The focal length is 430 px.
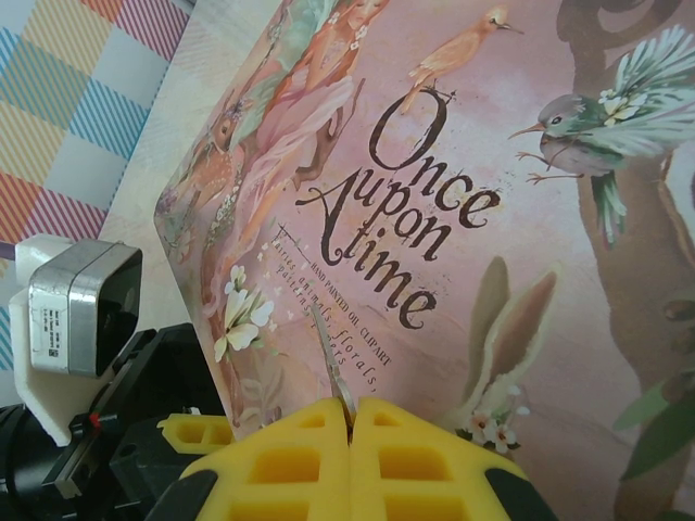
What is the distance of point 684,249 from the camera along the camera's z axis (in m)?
0.071

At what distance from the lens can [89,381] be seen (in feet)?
0.591

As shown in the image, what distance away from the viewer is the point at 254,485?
6.1 cm

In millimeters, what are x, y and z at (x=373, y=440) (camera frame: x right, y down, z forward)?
(5, 30, 73)

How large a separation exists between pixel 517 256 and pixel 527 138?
1.12 inches

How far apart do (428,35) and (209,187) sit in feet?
0.390

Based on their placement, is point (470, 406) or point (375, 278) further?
point (375, 278)

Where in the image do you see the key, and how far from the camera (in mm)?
(329, 354), 118 mm

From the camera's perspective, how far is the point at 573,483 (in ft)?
0.235

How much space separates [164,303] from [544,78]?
0.370 m

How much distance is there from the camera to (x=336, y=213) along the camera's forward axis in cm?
13.4

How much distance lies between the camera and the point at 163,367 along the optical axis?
0.206m

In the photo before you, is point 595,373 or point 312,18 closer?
point 595,373

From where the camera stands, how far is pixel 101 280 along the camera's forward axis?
0.487 feet

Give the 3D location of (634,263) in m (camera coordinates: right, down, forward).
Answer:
(0.052, 0.000, 0.075)

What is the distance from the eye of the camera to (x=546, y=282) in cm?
8.4

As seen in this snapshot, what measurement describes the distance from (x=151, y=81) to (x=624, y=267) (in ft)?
2.473
